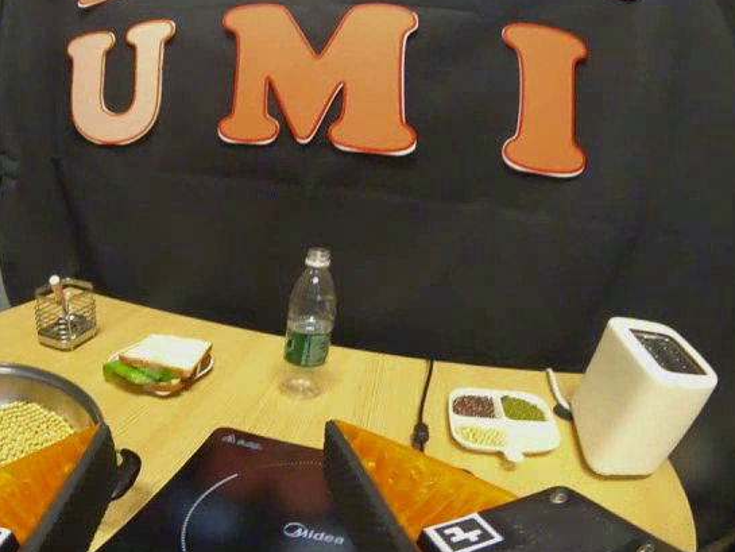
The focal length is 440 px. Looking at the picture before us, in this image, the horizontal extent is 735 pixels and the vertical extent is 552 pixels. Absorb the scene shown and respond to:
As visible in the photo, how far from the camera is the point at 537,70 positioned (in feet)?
2.03

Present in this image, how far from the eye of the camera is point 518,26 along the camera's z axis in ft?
1.95

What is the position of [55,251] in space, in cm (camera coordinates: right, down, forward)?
(-73.4, -5.6, 83.4)

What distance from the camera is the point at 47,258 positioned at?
2.751 feet

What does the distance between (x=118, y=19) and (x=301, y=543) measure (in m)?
1.01

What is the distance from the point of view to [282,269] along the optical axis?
789 mm

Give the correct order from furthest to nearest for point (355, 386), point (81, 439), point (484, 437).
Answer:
1. point (355, 386)
2. point (484, 437)
3. point (81, 439)

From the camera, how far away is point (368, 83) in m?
0.66

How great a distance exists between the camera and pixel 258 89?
674mm

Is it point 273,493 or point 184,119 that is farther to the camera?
point 184,119

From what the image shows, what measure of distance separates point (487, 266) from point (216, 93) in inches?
23.64

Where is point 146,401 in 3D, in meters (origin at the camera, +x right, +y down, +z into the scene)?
(-0.275, 0.196, 0.493)

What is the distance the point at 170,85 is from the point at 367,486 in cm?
82.4

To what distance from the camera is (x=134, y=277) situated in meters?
0.83

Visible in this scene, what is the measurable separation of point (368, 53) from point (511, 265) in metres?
0.48

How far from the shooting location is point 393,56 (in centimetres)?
63.7

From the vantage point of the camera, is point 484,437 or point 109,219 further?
point 109,219

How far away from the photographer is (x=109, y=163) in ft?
2.44

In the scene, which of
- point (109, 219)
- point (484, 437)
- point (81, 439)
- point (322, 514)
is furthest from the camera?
point (109, 219)

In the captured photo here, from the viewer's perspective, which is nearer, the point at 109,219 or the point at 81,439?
the point at 81,439

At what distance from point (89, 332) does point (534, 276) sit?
0.79 metres

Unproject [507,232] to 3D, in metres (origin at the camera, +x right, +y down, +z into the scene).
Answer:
(0.255, -0.078, 0.740)

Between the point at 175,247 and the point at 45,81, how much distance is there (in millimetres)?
561
